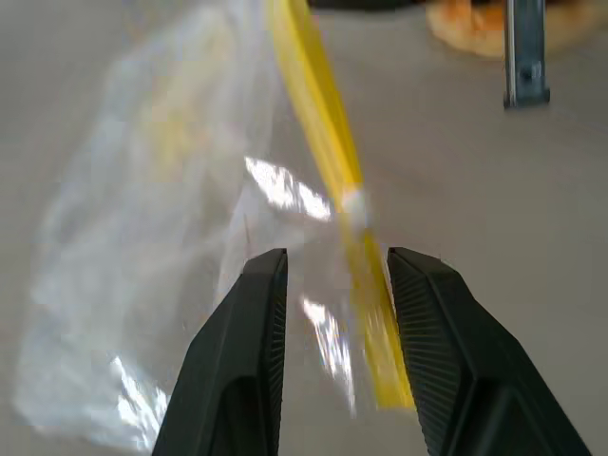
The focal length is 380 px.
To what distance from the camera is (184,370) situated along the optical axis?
63 mm

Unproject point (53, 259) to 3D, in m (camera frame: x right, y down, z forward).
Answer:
(-0.148, 0.017, 0.218)

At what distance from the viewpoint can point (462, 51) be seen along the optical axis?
0.752 feet

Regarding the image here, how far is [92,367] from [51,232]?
10.4 centimetres

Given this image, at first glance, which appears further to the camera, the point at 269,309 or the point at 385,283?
the point at 385,283

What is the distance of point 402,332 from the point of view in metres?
0.09

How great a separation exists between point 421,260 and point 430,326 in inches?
0.78

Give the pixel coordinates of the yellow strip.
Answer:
(322, 142)

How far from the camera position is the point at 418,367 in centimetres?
7.7

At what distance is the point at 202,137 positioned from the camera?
9.26 inches

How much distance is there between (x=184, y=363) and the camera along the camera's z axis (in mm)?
64

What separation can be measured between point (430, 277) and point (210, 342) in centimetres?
4.5

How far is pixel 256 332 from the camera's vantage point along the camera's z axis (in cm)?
6.4

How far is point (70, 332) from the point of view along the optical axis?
7.33 inches

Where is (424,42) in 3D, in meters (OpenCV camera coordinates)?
(0.077, -0.123, 0.242)
